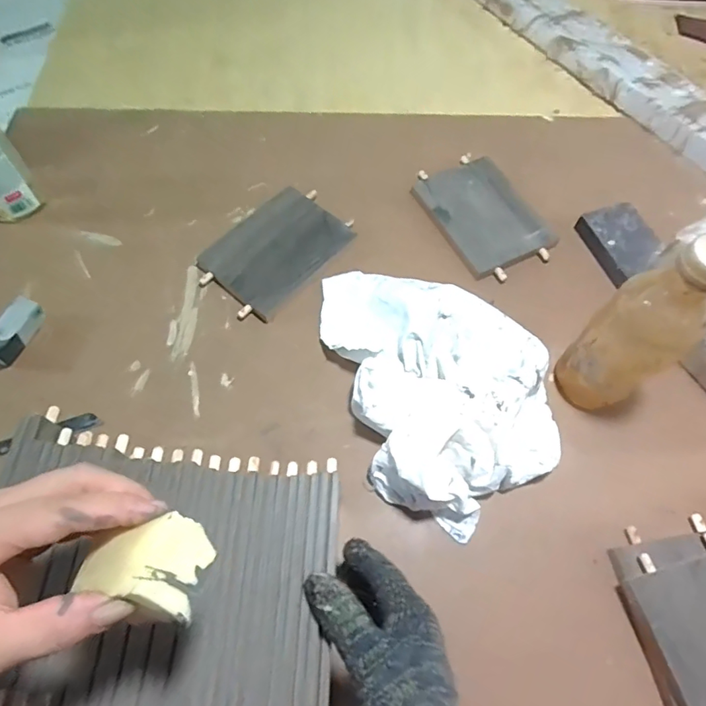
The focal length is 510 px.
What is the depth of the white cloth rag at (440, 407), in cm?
51.0
